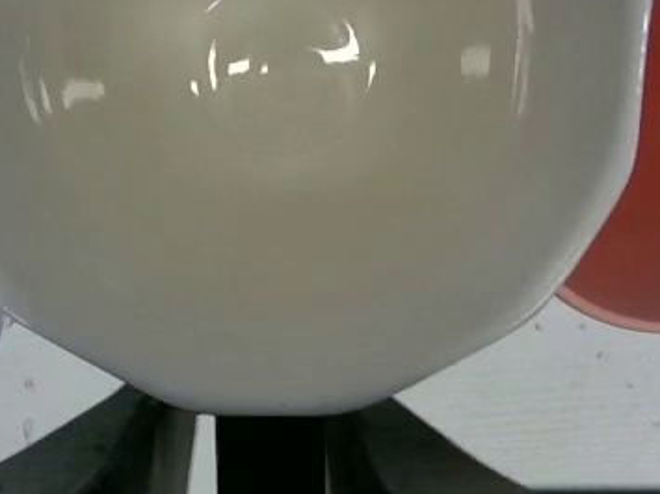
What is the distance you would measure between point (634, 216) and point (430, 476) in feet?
0.491

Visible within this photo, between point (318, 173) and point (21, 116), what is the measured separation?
1.68 inches

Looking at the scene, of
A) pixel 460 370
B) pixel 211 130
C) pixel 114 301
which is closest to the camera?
pixel 114 301

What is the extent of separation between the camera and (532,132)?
0.094m

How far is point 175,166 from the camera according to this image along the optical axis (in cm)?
10.7

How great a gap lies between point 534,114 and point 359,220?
0.089ft

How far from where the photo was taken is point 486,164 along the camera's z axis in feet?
0.319

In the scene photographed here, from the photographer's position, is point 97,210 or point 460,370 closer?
point 97,210

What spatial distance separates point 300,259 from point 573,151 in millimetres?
37

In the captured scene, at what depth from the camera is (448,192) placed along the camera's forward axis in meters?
0.099

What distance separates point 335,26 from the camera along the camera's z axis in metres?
0.111

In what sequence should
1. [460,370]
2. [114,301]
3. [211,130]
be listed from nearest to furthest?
[114,301]
[211,130]
[460,370]

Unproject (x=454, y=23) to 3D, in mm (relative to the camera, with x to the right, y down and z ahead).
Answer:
(17, -31, 102)

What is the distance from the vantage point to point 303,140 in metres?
0.113

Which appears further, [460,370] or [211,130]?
[460,370]

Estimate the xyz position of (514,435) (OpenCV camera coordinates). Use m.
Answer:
(0.079, 0.081, 0.312)

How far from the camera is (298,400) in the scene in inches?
3.38

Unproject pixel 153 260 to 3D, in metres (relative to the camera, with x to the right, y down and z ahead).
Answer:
(-0.023, 0.002, 0.095)

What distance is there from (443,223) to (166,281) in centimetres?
3.7

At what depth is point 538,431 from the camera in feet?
1.027

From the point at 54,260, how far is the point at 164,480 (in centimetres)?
4.1

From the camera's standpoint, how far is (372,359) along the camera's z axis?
3.43 inches

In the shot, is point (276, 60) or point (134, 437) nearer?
point (134, 437)
